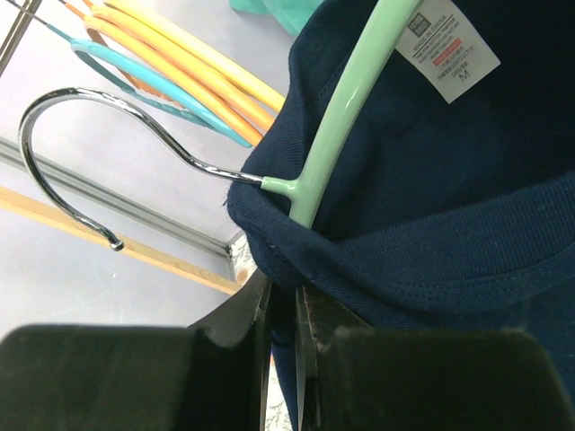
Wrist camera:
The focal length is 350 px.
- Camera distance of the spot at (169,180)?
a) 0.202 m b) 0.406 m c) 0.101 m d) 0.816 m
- d
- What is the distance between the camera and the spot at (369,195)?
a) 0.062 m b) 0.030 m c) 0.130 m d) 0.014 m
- c
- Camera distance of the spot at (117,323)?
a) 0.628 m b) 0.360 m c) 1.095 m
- a
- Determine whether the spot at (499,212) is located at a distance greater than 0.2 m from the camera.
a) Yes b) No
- b
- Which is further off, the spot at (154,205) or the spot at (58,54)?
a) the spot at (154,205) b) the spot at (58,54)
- a
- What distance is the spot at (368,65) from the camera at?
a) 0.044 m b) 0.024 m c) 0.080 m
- c
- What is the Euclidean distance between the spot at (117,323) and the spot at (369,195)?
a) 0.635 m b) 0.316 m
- a
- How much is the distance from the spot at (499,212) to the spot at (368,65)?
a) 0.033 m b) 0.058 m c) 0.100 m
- b
